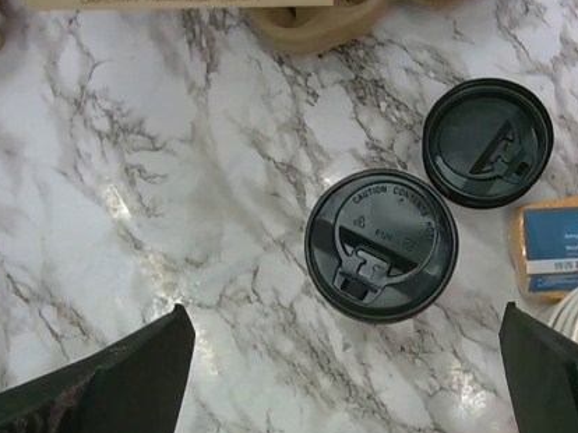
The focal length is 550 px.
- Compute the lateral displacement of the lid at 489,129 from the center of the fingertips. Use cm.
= right: 9.8
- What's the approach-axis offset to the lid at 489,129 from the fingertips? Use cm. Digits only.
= 25.0
